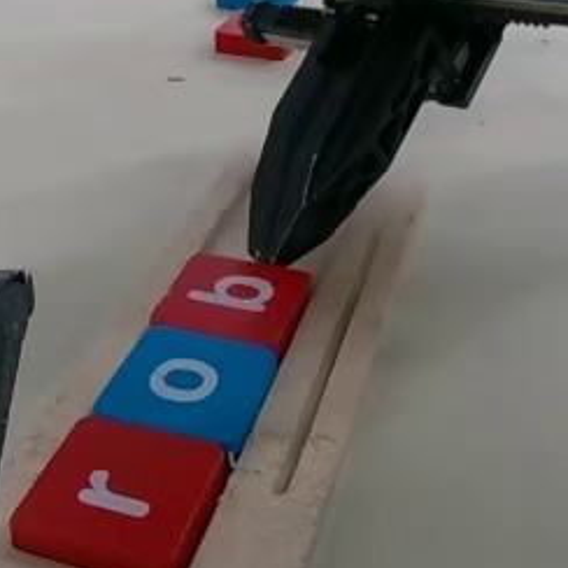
| width of the blue block seen at (194, 385) in scene | 1.3 inches. |
